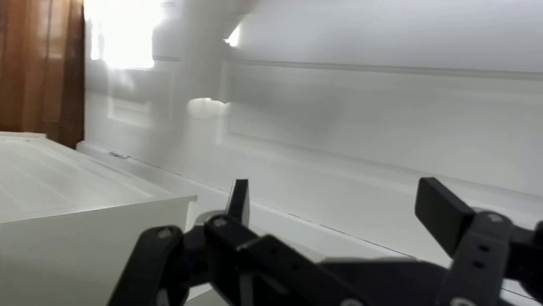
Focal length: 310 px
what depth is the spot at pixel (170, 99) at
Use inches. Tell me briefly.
Along the camera's viewing axis, the spot at pixel (170, 99) is 36.5 in out.

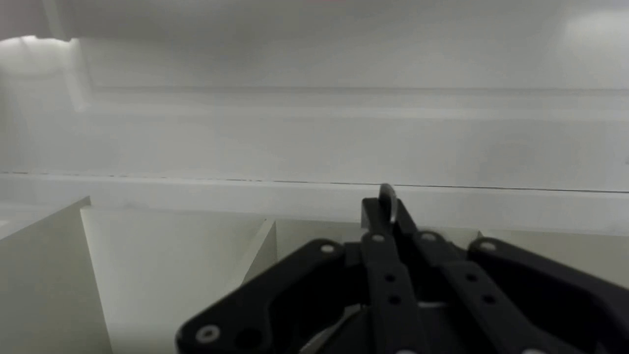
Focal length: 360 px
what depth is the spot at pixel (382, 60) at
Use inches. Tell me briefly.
Along the camera's viewing axis, the spot at pixel (382, 60) is 20.5 in out.

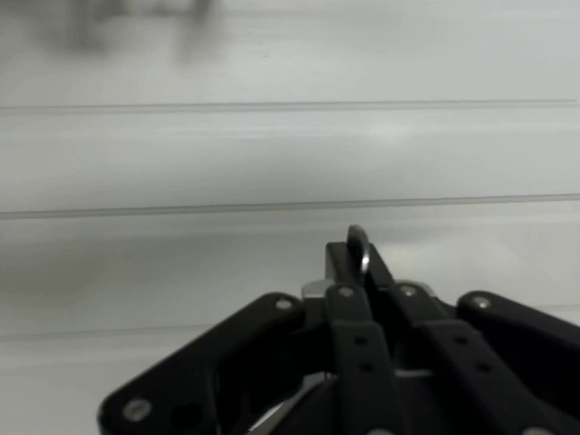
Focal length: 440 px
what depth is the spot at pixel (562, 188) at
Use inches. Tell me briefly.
Along the camera's viewing axis, the spot at pixel (562, 188) is 27.8 in out.

